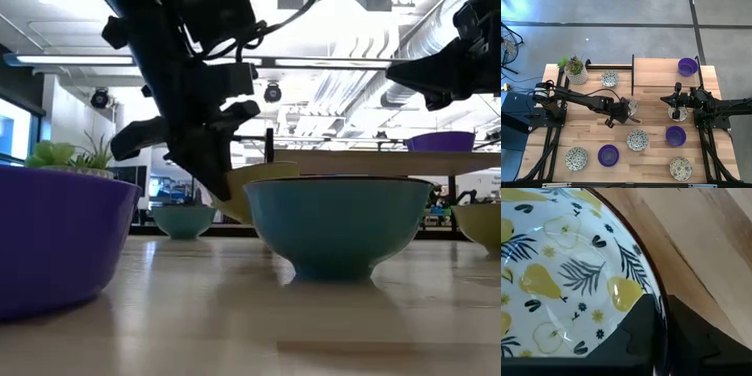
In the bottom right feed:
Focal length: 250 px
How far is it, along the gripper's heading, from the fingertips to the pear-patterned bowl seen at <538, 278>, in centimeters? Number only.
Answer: 4.4
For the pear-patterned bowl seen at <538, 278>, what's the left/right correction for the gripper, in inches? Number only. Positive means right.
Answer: -2.9
